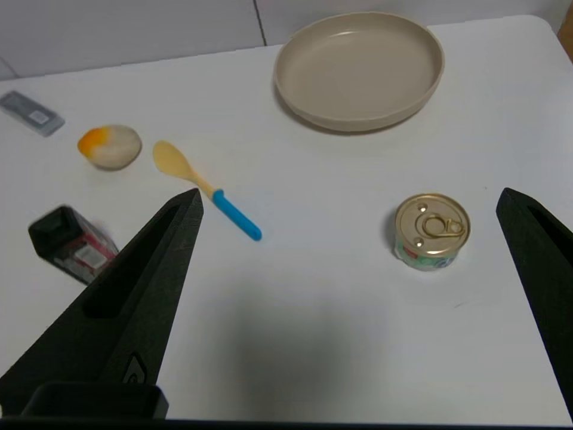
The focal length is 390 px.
Please tell me the depth of the spot at (526,261) as seen from the camera. Answer in cm. roughly 10.4 centimetres
Which sits in front relative to the camera, the spot at (132,291) or the spot at (75,245)? the spot at (132,291)
What depth does the camera see the spot at (348,399) at (cm)? roughly 29.9 centimetres
What distance is the spot at (498,334) from the camera at (cm)? roughly 30.5 centimetres
